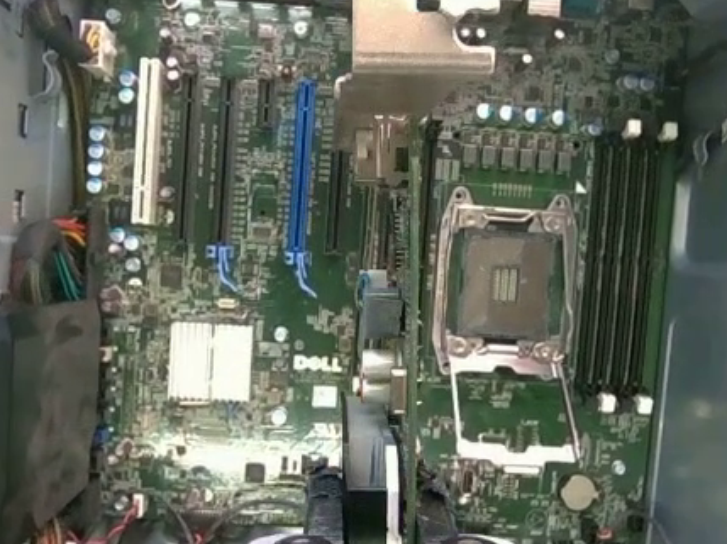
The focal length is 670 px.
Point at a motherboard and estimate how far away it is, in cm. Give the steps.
Position in the image: (253, 239)
Endpoints: (111, 237), (662, 277)
Apparent size = sqrt((662 - 111)^2 + (277 - 237)^2) = 552 px
True size ≈ 30.1 cm
Distance = focal length * true size / apparent size = 670 * 30.1 / 552 = 36.5 cm
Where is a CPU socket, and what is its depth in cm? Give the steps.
Position in the image: (505, 258)
Endpoints: (499, 368), (509, 209)
Apparent size = sqrt((509 - 499)^2 + (368 - 209)^2) = 159 px
True size ≈ 8.6 cm
Distance = focal length * true size / apparent size = 670 * 8.6 / 159 = 36.2 cm
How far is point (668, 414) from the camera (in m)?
0.362
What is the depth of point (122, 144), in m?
0.356
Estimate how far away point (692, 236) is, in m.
0.355
